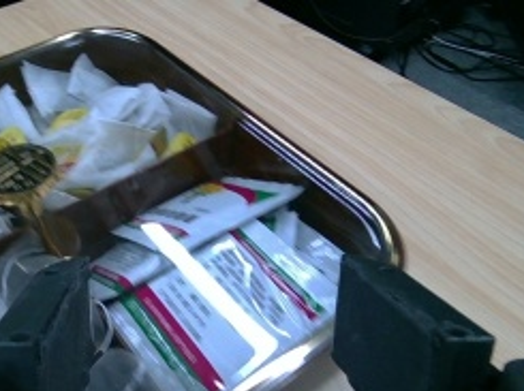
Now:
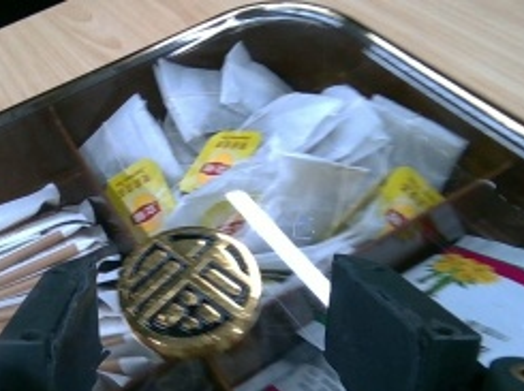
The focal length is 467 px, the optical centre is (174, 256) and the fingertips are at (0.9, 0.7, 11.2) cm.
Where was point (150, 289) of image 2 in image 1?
out of view
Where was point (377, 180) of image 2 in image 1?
[164, 138]
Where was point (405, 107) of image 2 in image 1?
[185, 97]
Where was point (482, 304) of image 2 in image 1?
[208, 202]
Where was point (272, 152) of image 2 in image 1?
[92, 118]
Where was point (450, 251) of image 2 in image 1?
[208, 181]
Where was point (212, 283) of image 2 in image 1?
[33, 168]
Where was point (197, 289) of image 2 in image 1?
[24, 172]
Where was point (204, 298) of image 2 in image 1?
[28, 175]
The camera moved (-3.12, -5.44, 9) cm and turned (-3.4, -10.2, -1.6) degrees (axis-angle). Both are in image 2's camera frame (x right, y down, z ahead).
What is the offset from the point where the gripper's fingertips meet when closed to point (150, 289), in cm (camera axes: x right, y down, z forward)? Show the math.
In image 1: out of view, so can't triangulate
Depth by eye ≈ 10.8 cm
Right of the camera = (x - centre x) · depth / focal length = (150 - 174) · 10.8 / 467 = -0.6 cm
Down from the camera = (y - centre y) · depth / focal length = (289 - 256) · 10.8 / 467 = 0.8 cm
Offset = (right, down, depth) - fingertips = (-0.6, 0.8, 10.8) - (0.9, 0.7, 11.2) = (-1.5, 0.1, -0.4) cm
Would the fingertips close on that exact spot? yes
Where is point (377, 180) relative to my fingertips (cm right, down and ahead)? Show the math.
In image 1: (164, 138)
Lens distortion: small
With the camera's turn undone = (164, 138) rotated by (3.4, 10.2, 1.6) degrees = (252, 107)
Shift in x = 252 - 377 = -125 px
Pixels from centre = 252 - 174 = 78 px
Depth = (focal length · move right - pixels from centre · move ahead) / shift = (467 · (-3.12) - 78 · 9) / (-125) = (-1457.04 - 702) / (-125) = -2159.04 / (-125) = 17.3 cm
Right of the camera = (x - centre x) · depth / focal length = (377 - 174) · 17.3 / 467 = 7.5 cm
Down from the camera = (y - centre y) · depth / focal length = (180 - 256) · 17.3 / 467 = -2.8 cm
Offset = (right, down, depth) - fingertips = (7.5, -2.8, 17.3) - (0.9, 0.7, 11.2) = (6.6, -3.5, 6.1) cm
Would the fingertips close on that exact spot? no
